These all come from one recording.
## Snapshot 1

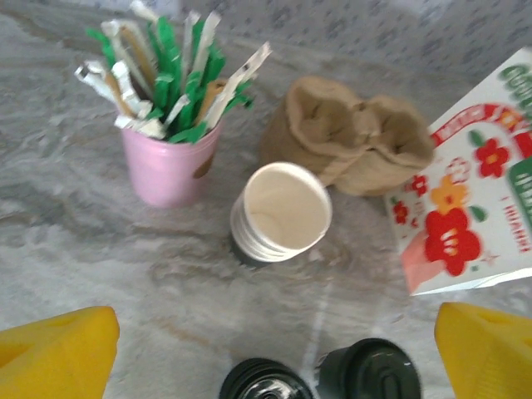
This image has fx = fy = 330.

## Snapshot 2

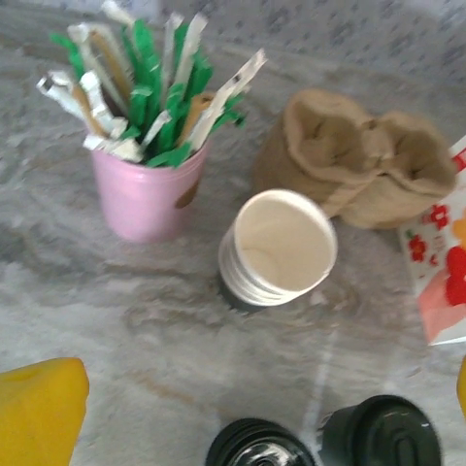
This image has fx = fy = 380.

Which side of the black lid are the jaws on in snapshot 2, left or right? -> left
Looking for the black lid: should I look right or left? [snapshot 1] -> right
